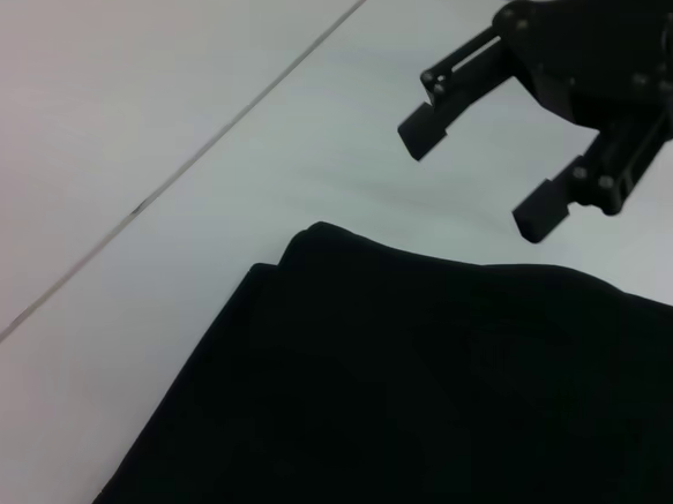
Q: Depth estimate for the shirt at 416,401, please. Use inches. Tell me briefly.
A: Somewhere near 13.1 inches.
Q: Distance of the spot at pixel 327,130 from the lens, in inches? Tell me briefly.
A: About 21.0 inches from the camera.
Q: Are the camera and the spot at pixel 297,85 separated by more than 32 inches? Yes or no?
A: no
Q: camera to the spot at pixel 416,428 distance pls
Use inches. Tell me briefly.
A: Approximately 12.7 inches.
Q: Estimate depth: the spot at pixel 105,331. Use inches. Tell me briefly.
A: 14.5 inches, roughly.
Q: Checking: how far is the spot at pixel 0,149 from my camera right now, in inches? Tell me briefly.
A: Estimated at 19.5 inches.
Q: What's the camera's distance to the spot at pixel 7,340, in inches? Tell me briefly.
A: Somewhere near 14.2 inches.
